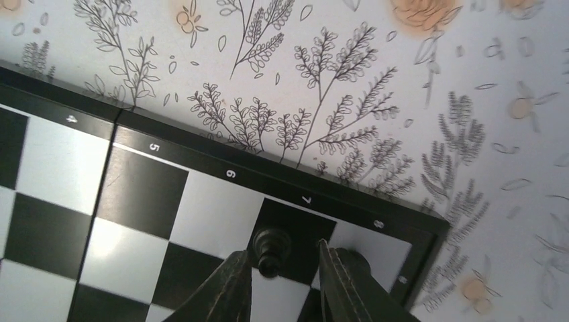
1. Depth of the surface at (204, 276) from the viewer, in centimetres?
Approximately 12.3 cm
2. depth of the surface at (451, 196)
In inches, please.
Approximately 5.2 in
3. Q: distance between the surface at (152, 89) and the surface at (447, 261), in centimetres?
Approximately 15.8 cm
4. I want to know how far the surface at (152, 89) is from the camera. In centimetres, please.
Approximately 12.4 cm
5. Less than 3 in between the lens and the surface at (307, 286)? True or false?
False
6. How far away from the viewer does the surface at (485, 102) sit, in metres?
Approximately 0.124 m
